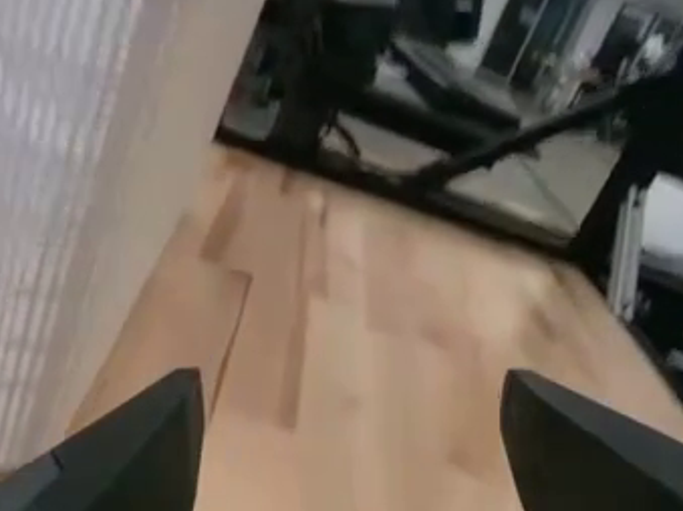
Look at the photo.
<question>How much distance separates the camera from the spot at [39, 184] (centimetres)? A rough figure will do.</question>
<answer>Close to 18 cm.</answer>
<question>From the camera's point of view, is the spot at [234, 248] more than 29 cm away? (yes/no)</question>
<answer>Yes</answer>
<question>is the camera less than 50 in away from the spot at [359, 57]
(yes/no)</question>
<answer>Yes</answer>
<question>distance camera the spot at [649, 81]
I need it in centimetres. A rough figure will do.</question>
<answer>It's 71 cm away.</answer>
